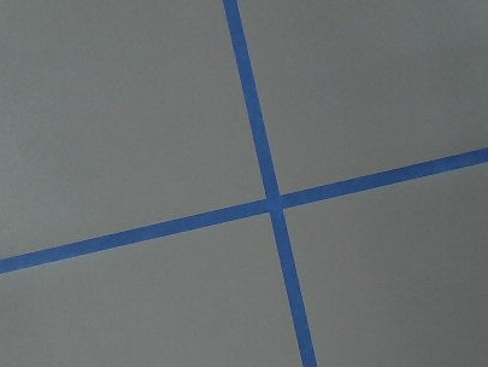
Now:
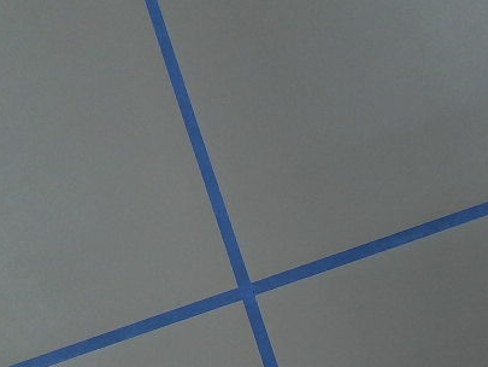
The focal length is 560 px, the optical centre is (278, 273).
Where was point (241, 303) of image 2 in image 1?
[268, 215]
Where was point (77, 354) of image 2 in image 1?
[90, 250]
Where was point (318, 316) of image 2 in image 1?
[347, 238]
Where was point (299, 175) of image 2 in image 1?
[344, 83]
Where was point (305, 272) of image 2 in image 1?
[339, 189]
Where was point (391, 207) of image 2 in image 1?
[439, 129]
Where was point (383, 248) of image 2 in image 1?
[425, 172]
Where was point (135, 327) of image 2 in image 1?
[153, 229]
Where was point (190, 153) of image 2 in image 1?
[228, 46]
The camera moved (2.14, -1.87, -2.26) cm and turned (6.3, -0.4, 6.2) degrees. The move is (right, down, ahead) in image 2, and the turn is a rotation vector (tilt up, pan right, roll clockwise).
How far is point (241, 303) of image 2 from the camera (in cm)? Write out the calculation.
In image 1: (268, 215)
Lens distortion: small
Without the rotation = (268, 215) rotated by (-6.3, 0.4, -6.2) degrees = (269, 278)
Disparity in x = 269 - 241 = 28 px
Pixels from centre = 269 - 278 = -9 px
Depth = (focal length · move right - pixels from centre · move ahead) / disparity = (560 · 2.14 - (-9) · (-2.26)) / 28 = (1198.4 - 20.34) / 28 = 1178.06 / 28 = 42.1 cm
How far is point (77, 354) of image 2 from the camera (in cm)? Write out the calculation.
In image 1: (90, 250)
Lens distortion: small
Without the rotation = (90, 250) rotated by (-6.3, 0.4, -6.2) degrees = (96, 332)
Disparity in y = 332 - 354 = -22 px
Pixels from centre = 332 - 273 = 59 px
Depth = (focal length · move down - pixels from centre · move ahead) / disparity = (560 · (-1.87) - 59 · (-2.26)) / (-22) = (-1047.2 - (-133.34)) / (-22) = -913.86 / (-22) = 41.5 cm
